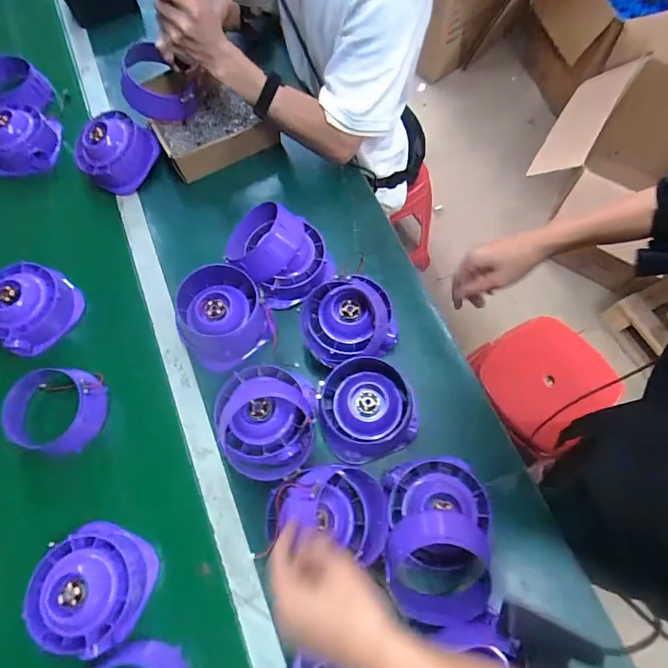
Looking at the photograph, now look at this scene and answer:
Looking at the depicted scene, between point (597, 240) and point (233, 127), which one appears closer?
point (597, 240)

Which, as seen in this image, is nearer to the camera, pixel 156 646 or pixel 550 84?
pixel 156 646

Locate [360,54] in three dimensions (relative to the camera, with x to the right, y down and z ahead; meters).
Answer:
(0.039, -0.402, 0.603)

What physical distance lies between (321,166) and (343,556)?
27.94 inches

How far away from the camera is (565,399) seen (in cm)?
90.7

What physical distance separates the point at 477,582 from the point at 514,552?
83 millimetres

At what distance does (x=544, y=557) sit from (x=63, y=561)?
62.0 centimetres

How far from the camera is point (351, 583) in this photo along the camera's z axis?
1.102 feet

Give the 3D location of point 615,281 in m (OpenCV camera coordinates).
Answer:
(0.974, -0.180, 1.411)

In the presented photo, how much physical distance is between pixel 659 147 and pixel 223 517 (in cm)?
158.8

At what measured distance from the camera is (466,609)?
485 mm

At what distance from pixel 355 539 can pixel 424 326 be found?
319mm

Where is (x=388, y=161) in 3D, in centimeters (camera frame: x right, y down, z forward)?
(12.0, -37.5, 90.8)

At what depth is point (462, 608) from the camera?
19.15 inches

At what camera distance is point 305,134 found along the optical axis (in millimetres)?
689

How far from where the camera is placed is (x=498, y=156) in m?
1.647

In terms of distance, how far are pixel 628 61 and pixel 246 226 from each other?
55.64 inches

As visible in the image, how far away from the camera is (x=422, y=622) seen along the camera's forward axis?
488 millimetres

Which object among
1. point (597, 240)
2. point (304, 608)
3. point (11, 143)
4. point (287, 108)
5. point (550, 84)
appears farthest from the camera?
point (550, 84)

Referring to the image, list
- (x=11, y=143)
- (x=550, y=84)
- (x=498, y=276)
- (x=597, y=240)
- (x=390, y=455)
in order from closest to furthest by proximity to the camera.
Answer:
1. (x=597, y=240)
2. (x=498, y=276)
3. (x=390, y=455)
4. (x=11, y=143)
5. (x=550, y=84)

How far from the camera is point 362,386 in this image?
0.566m

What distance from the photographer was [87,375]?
635 millimetres

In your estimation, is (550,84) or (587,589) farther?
(550,84)
